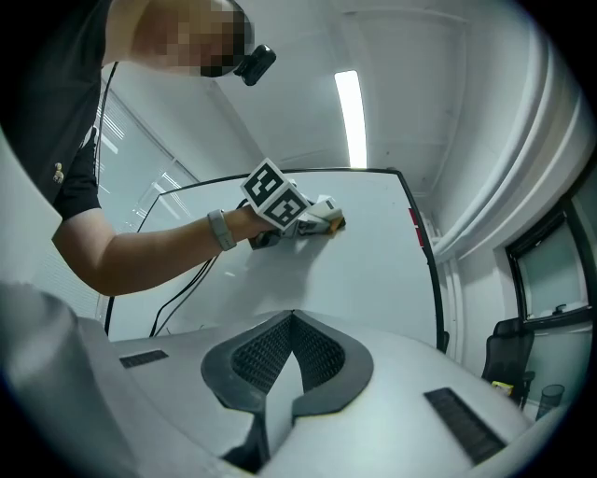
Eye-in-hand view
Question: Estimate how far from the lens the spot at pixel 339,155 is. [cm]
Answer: Relative to the camera, the spot at pixel 339,155 sits at a depth of 186 cm.

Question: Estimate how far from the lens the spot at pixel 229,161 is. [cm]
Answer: Relative to the camera, the spot at pixel 229,161 sits at a depth of 174 cm.

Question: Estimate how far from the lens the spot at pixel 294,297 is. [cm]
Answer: Relative to the camera, the spot at pixel 294,297 sits at a depth of 27 cm.

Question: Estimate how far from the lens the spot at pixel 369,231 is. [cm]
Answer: Relative to the camera, the spot at pixel 369,231 sits at a depth of 31 cm.

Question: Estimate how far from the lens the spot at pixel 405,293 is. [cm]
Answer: Relative to the camera, the spot at pixel 405,293 sits at a depth of 23 cm.

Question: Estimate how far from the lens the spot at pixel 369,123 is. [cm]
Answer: Relative to the camera, the spot at pixel 369,123 sits at a depth of 140 cm.

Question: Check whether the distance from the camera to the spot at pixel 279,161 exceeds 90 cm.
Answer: Yep.

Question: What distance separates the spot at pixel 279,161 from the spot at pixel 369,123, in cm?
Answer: The spot at pixel 369,123 lies at a distance from the spot at pixel 279,161 of about 142 cm.

